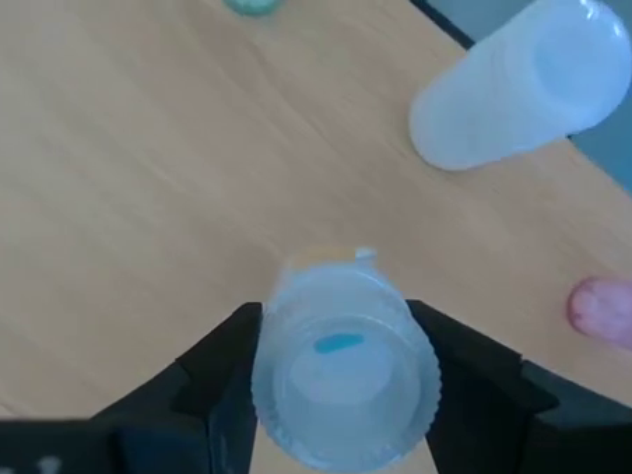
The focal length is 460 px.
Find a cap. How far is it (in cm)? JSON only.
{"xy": [259, 367], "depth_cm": 7.9}
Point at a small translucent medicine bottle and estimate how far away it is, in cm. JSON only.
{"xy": [346, 378], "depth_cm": 7.9}
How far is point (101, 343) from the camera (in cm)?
15.1
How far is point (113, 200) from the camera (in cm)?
15.1
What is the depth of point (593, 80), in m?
0.100
